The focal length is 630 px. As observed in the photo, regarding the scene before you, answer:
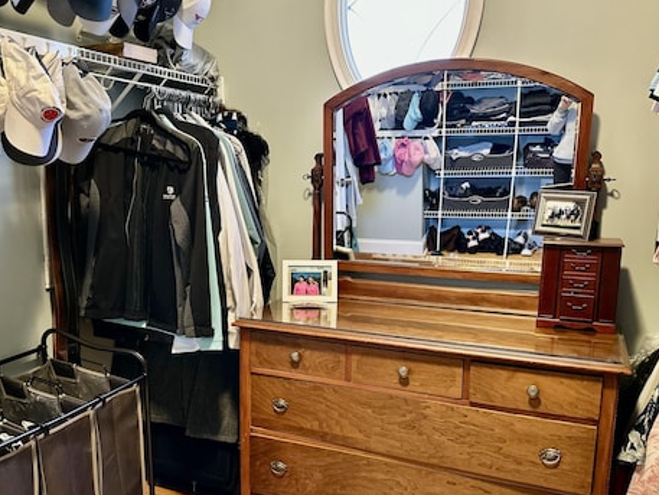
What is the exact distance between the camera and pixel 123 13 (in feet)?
6.49

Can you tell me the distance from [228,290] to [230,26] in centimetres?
121

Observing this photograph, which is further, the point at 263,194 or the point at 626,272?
the point at 263,194

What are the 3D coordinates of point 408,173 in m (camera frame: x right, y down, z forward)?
(0.30, -0.28, 2.42)

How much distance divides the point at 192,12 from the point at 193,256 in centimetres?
88

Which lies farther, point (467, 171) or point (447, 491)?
point (467, 171)

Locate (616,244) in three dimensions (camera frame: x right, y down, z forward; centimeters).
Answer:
(88, -1, 201)

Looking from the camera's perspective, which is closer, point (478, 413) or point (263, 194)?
point (478, 413)

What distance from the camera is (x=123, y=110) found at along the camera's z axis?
2.63m

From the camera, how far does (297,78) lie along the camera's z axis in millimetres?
2601

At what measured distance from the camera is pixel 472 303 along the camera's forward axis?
7.66ft

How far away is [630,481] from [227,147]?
1.68 m

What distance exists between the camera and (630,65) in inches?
85.7

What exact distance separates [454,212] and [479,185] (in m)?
0.13

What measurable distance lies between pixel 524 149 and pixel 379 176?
529mm

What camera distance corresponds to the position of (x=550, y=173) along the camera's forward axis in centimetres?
224

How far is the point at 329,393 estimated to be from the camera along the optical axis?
2.04 m

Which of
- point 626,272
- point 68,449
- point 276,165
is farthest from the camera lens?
point 276,165

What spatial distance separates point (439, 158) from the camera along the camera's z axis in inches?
93.5

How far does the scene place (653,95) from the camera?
1.76 m

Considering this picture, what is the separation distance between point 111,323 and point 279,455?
33.8 inches

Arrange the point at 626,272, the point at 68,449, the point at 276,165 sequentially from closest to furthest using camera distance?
the point at 68,449 < the point at 626,272 < the point at 276,165

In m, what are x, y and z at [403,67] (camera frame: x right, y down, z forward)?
(0.27, -0.66, 2.39)
